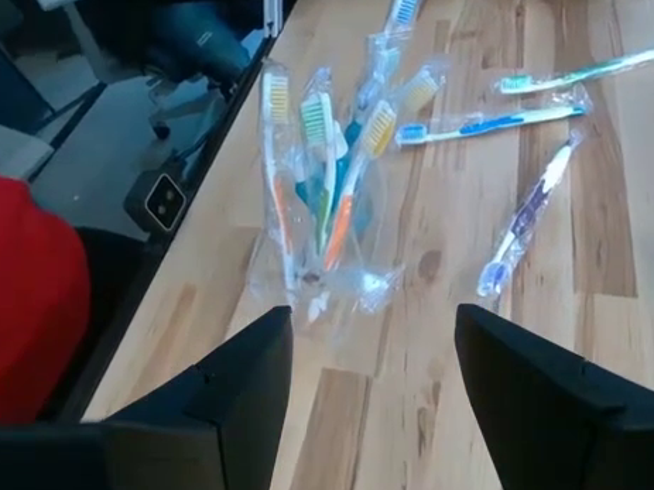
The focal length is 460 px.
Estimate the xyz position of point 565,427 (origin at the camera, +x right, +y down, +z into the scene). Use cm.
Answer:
(3.4, 2.6, 6.4)

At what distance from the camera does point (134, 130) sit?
195.7 cm

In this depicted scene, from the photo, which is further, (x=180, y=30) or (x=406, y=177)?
(x=180, y=30)

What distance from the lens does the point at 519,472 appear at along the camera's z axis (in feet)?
0.259

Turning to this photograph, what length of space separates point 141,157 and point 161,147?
88 mm

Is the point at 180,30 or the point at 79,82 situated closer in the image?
the point at 180,30

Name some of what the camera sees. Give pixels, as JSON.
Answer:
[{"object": "holder", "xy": [329, 257]}]

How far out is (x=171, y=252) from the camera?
444 mm

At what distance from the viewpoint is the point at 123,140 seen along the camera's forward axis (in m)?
1.936

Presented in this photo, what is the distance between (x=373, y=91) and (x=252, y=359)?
0.716ft

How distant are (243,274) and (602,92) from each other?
1.291 feet

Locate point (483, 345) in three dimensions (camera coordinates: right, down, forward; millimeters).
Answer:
(31, 20, 88)

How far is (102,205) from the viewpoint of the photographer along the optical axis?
1.743 m

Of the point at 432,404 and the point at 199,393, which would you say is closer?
the point at 199,393

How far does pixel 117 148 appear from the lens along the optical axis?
191.5 centimetres

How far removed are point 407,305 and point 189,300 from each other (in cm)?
19.1

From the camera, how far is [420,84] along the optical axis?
0.267 metres

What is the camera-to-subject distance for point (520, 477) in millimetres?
78
